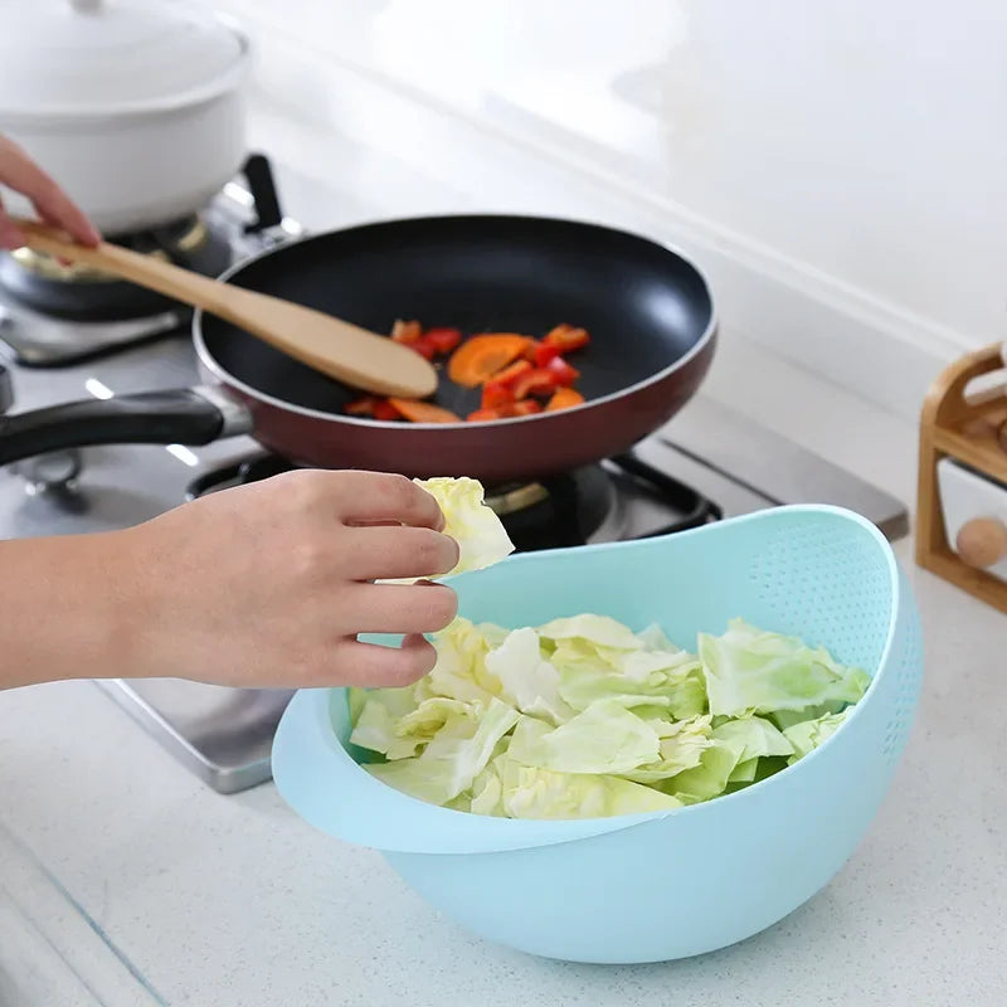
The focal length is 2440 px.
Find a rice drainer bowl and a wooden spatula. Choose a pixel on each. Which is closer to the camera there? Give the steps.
Rice drainer bowl: pixel (651, 849), depth ≈ 89.7 cm
Wooden spatula: pixel (261, 319), depth ≈ 125.2 cm
Compare the depths: 89.7 < 125.2
Closer to the camera: rice drainer bowl
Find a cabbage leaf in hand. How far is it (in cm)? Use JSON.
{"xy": [470, 523], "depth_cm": 96.2}
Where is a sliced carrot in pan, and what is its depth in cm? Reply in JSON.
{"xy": [485, 356], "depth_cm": 131.9}
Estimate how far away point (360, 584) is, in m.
0.890
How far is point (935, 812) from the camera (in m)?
1.036
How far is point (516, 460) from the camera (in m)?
1.146
